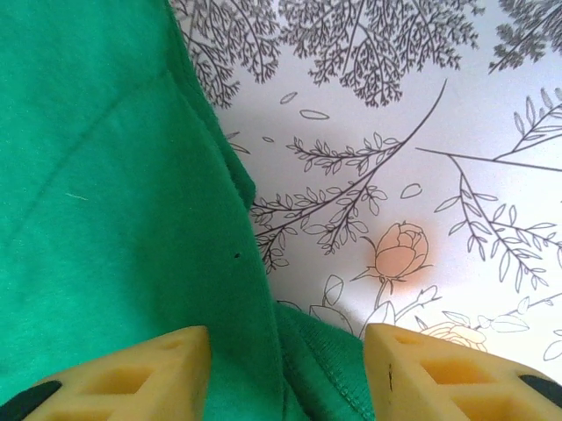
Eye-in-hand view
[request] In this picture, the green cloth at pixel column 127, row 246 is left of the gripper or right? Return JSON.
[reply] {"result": "left"}
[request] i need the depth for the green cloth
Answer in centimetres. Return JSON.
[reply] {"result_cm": 11.1}
